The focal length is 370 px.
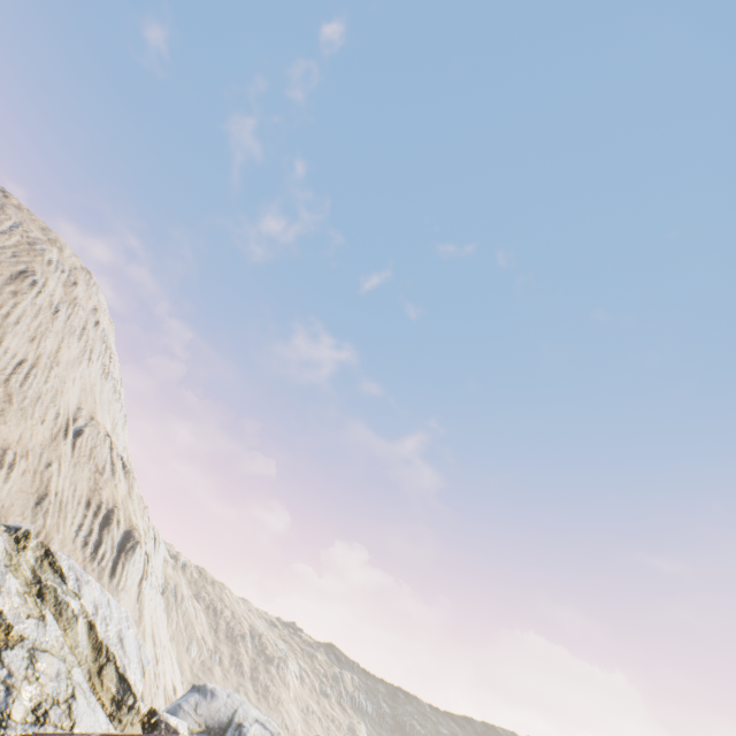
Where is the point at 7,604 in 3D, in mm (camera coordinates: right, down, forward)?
(-12139, 7957, 12391)

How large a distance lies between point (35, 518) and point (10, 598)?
26044mm

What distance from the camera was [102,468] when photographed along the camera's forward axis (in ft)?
152

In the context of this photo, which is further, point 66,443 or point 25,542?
point 66,443

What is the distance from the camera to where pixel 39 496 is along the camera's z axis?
111ft

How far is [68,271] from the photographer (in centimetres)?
6212

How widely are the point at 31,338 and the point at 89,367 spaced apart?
14707mm

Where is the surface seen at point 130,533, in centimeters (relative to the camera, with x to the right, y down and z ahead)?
(-2739, 1903, 4244)

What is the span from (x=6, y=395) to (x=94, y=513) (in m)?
14.8

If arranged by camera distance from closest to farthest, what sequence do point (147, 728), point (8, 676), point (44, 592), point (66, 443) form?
point (8, 676)
point (44, 592)
point (147, 728)
point (66, 443)

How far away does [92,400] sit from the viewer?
55250 mm

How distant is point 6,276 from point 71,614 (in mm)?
48573

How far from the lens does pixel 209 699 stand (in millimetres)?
21469

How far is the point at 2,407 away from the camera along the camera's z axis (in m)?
35.4

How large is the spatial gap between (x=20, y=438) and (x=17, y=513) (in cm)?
842

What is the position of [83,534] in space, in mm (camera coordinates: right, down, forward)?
(-28061, 16383, 36281)

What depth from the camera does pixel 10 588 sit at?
12.9 meters

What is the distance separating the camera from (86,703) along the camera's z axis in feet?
42.1

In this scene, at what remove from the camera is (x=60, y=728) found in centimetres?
1130

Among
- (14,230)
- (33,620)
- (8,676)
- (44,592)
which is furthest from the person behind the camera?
(14,230)

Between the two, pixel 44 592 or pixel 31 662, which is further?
pixel 44 592

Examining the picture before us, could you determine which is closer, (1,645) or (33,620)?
(1,645)

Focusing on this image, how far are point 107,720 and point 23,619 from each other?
4797 mm
